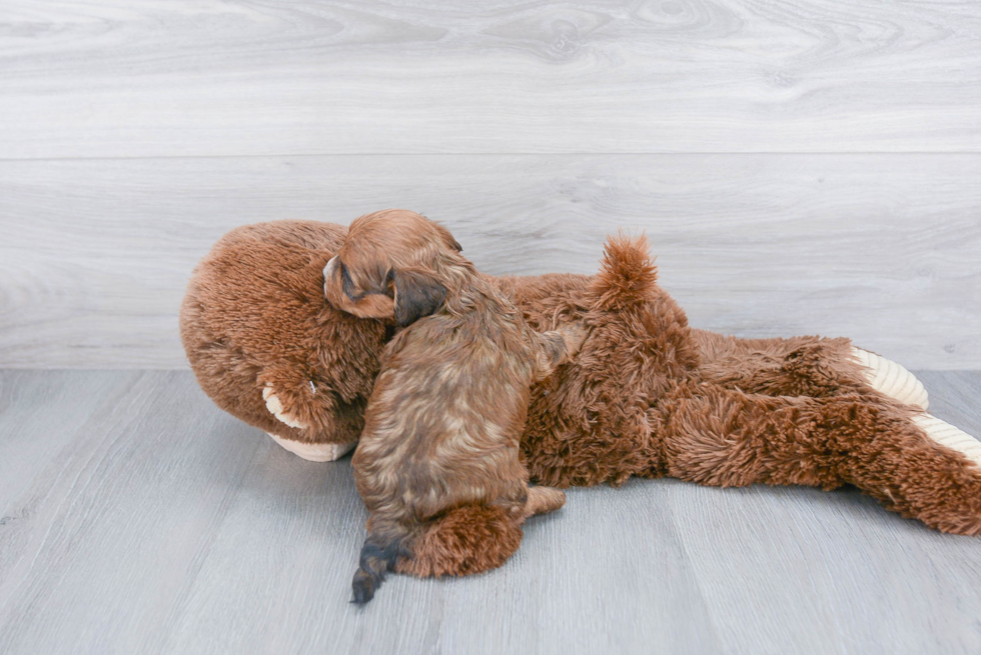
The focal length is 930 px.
### Estimate the distance from the camera to the puppy located at (x=440, y=402).
about 58.8 cm

